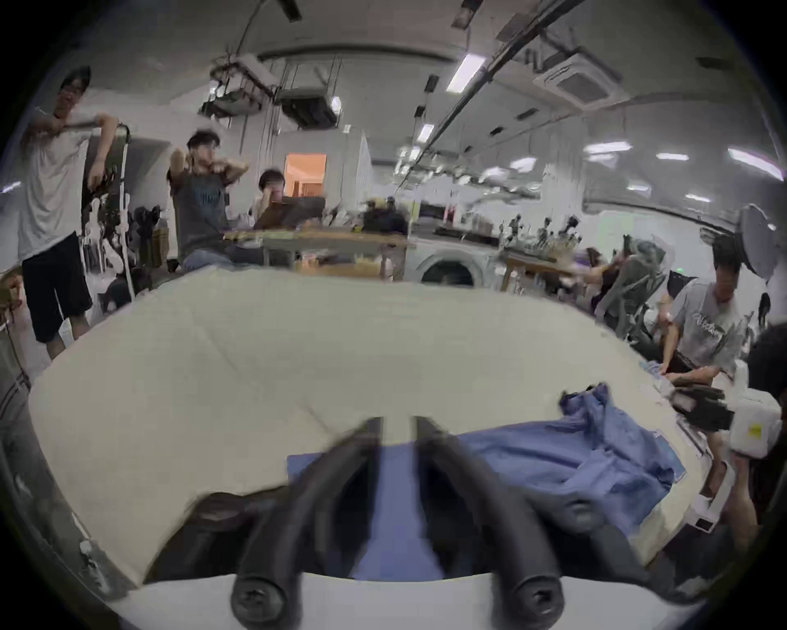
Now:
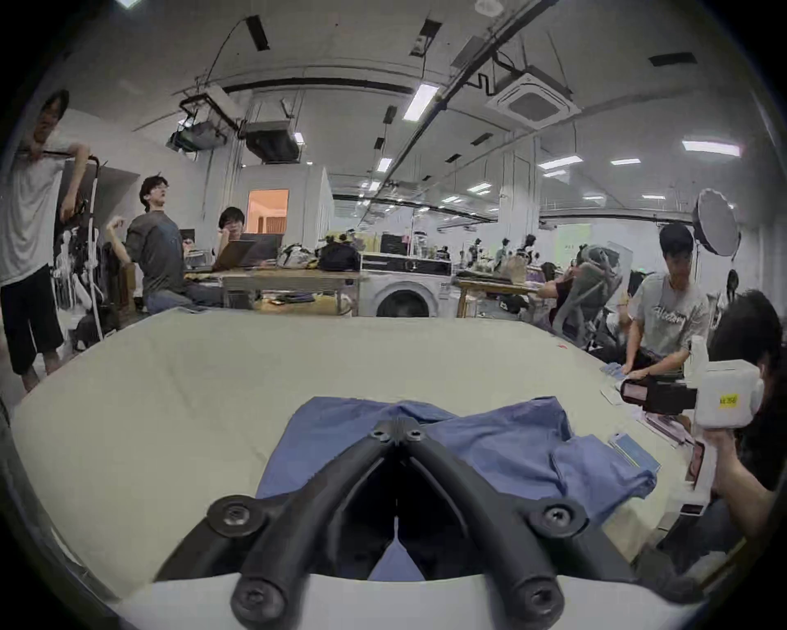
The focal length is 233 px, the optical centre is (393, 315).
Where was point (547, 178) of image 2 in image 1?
[593, 161]
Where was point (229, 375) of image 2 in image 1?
[278, 337]
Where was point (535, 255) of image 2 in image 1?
[577, 238]
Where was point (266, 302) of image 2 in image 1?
[306, 262]
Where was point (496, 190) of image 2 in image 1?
[539, 167]
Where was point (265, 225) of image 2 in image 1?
[301, 190]
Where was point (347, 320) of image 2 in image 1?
[396, 286]
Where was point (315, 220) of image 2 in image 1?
[353, 185]
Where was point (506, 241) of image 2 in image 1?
[547, 221]
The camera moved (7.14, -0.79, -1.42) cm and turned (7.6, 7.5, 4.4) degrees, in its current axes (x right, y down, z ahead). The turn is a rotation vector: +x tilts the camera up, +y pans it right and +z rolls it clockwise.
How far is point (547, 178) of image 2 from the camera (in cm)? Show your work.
In image 1: (593, 161)
Lens distortion: too large to triangulate
Depth ~ 554.8 cm
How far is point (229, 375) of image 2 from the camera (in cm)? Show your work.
In image 1: (278, 337)
Lens distortion: too large to triangulate
Depth ~ 45.6 cm
